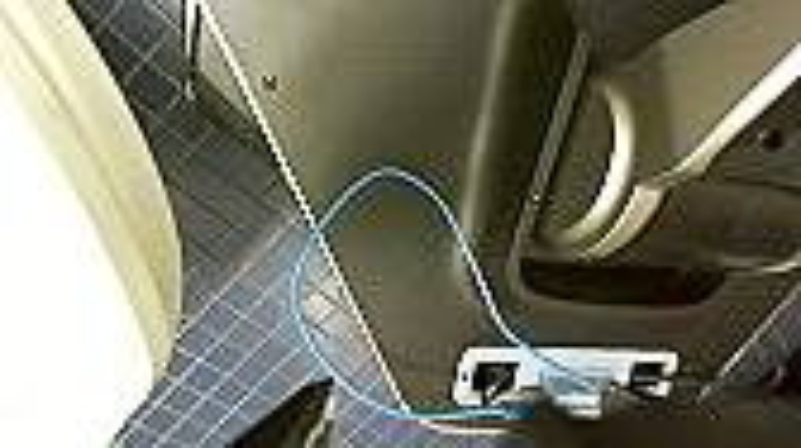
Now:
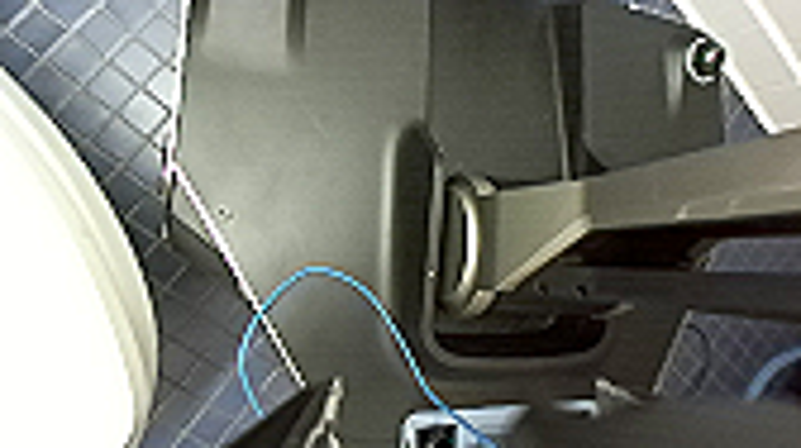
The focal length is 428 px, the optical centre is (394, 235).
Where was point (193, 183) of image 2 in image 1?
[225, 34]
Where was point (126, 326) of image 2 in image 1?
[133, 262]
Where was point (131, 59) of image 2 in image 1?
out of view
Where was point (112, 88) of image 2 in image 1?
out of view
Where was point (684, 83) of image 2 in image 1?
out of view
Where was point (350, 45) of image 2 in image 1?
out of view
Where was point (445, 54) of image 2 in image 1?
out of view
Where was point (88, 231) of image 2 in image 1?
[61, 110]
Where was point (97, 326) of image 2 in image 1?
[89, 264]
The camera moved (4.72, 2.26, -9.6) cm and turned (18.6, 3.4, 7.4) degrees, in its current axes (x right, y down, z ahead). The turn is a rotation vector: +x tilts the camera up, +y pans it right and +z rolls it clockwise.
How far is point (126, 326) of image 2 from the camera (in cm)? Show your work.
Match in image 1: (133, 262)
Lens distortion: small
Corrected for the turn = (133, 262) rotated by (-18.6, -3.4, -7.4) degrees = (86, 455)
Shift in y = 455 - 326 = 129 px
Pixels from centre = 455 - 235 = 220 px
Depth = (focal length · move down - pixels from centre · move ahead) / shift = (428 · 2.26 - 220 · (-9.6)) / 129 = (967.28 - (-2112)) / 129 = 3079.28 / 129 = 23.9 cm
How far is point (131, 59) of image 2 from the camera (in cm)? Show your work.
Match in image 1: out of view, so can't triangulate
Depth by eye ≈ 60.8 cm
